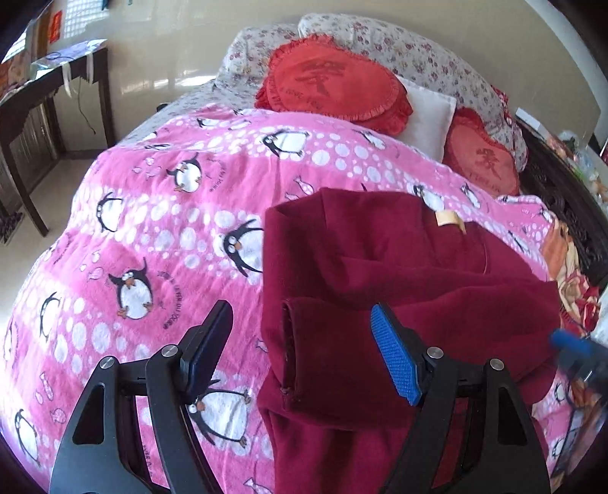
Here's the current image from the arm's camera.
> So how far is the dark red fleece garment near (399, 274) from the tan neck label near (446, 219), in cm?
10.6 centimeters.
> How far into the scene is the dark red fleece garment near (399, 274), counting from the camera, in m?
0.180 meters.
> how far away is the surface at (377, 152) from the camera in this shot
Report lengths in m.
0.268 meters.
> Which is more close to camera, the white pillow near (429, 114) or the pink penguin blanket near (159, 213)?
The pink penguin blanket.
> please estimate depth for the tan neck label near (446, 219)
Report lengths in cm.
22.2 centimeters.
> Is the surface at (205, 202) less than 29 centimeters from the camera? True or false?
True.
